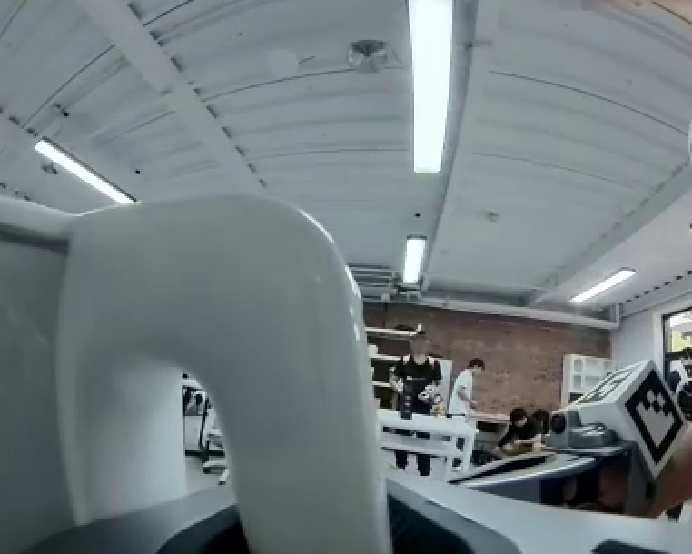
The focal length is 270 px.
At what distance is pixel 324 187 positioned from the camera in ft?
10.038

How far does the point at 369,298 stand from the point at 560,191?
10.818 ft

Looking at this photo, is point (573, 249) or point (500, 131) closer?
point (500, 131)

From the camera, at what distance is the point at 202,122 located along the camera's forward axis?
2.069m

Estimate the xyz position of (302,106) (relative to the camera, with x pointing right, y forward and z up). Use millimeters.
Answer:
(-327, 2075, 1377)

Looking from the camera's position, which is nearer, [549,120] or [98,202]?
[549,120]

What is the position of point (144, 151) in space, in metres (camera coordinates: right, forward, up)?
(-2.140, 2.524, 1.462)

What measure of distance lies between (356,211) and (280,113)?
1513 millimetres

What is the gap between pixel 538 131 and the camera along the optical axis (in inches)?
72.57

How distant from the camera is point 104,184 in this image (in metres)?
2.293

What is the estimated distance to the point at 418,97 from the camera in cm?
148.8

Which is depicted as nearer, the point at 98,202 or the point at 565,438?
the point at 565,438

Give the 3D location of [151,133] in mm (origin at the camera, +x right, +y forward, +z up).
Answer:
(-1875, 2296, 1512)

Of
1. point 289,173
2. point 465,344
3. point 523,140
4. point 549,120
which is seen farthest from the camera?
point 465,344

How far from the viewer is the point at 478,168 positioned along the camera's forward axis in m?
2.373

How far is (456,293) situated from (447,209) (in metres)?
2.495

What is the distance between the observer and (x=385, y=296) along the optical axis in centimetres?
482.0

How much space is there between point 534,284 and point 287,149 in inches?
163.22

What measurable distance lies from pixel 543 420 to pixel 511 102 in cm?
458.9

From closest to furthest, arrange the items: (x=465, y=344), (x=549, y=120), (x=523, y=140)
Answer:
(x=549, y=120)
(x=523, y=140)
(x=465, y=344)

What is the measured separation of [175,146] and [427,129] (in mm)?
2427

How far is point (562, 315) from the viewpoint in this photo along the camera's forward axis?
4.311 metres

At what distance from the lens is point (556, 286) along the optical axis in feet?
12.081
